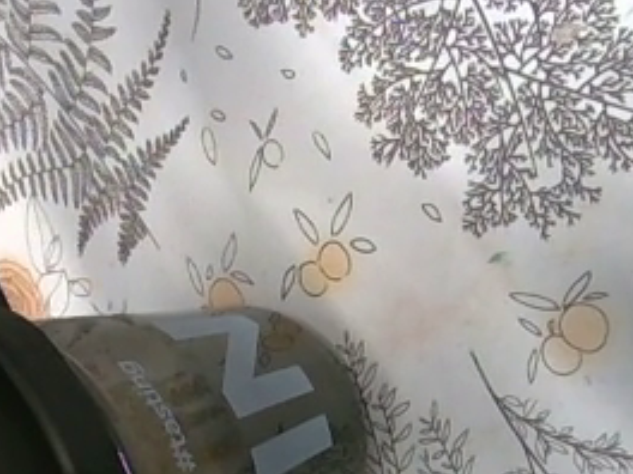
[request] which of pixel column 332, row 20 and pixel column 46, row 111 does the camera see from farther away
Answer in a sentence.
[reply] Pixel column 46, row 111 is further.
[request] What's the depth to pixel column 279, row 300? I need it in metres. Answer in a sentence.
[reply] I'd estimate 0.244 meters.
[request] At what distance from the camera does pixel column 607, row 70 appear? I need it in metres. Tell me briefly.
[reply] 0.194 meters.
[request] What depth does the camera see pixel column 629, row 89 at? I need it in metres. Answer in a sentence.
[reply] It's roughly 0.192 meters from the lens.
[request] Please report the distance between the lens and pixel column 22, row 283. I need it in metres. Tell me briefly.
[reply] Roughly 0.306 meters from the viewpoint.
